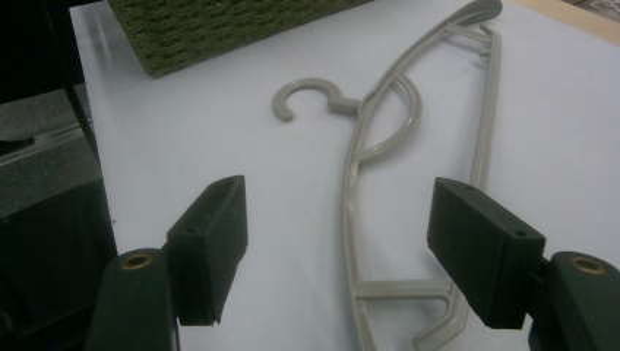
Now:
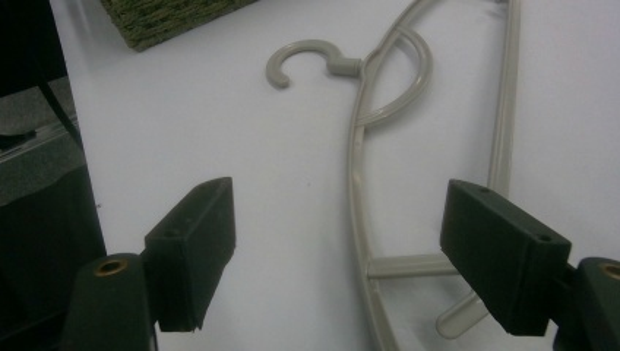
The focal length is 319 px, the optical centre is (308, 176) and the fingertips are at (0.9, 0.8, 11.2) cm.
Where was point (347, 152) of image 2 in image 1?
[342, 183]
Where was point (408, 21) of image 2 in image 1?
[402, 67]
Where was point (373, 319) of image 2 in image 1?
[360, 336]
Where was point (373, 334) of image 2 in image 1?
[359, 348]
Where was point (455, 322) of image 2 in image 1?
[430, 341]
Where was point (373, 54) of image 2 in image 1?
[369, 96]
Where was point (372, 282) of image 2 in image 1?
[360, 303]
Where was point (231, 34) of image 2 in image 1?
[242, 67]
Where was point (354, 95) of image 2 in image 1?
[351, 132]
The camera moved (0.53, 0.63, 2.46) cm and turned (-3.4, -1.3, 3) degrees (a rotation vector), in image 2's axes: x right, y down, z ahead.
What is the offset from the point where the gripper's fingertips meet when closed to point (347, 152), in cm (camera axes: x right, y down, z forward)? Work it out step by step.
In image 1: (342, 183)
Lens distortion: small, but the point shifts too little to triangulate reliably
Depth by eye ≈ 21.5 cm
Right of the camera = (x − centre x) × depth ÷ focal length = (347 − 308) × 21.5 ÷ 319 = 2.6 cm
Down from the camera = (y − centre y) × depth ÷ focal length = (152 − 176) × 21.5 ÷ 319 = -1.6 cm
From the fingertips = (right, down, depth) − fingertips = (2.6, -1.6, 21.5) − (0.9, 0.8, 11.2) = (1.7, -2.4, 10.3) cm
Between the fingers? no
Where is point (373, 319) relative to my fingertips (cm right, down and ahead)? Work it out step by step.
In image 1: (360, 336)
Lens distortion: small
Without the rotation = (360, 336) rotated by (3.4, 1.3, -3) degrees = (374, 311)
Parallax in y = 311 − 319 = -8 px, too small to triangulate
Depth by eye ≈ 15.1 cm
Right of the camera = (x − centre x) × depth ÷ focal length = (373 − 308) × 15.1 ÷ 319 = 3.1 cm
Down from the camera = (y − centre y) × depth ÷ focal length = (319 − 176) × 15.1 ÷ 319 = 6.8 cm
From the fingertips = (right, down, depth) − fingertips = (3.1, 6.8, 15.1) − (0.9, 0.8, 11.2) = (2.2, 6.0, 3.9) cm
Between the fingers? no
